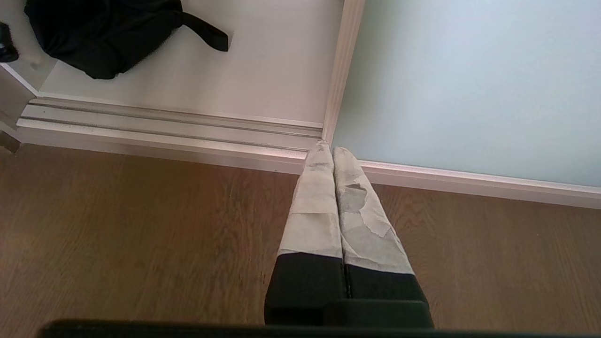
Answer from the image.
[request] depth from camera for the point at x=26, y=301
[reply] 609 mm.
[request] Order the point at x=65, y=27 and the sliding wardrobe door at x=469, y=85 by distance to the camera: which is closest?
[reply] The sliding wardrobe door at x=469, y=85.
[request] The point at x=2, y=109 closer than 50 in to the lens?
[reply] Yes.
